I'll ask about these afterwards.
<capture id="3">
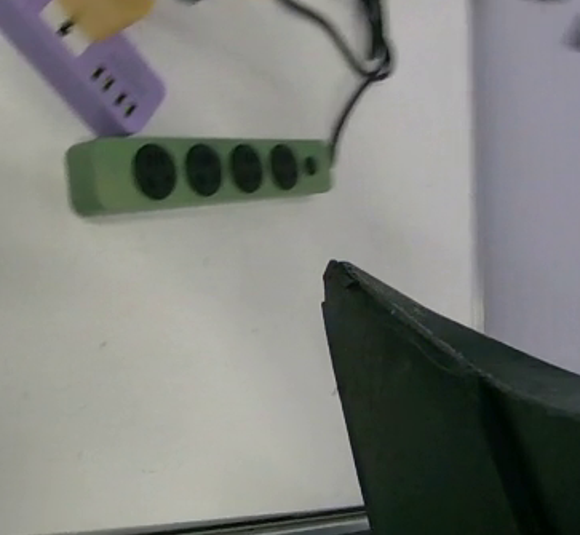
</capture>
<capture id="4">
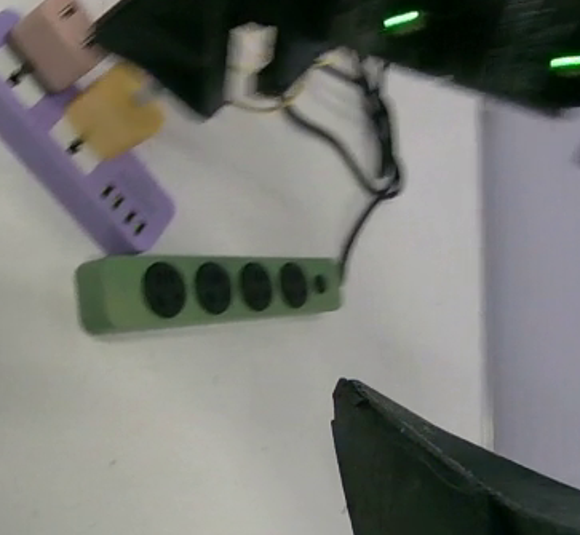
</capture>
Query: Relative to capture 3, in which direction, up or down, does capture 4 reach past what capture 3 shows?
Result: Up
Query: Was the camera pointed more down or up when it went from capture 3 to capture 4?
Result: Up
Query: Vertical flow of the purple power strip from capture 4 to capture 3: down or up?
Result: Up
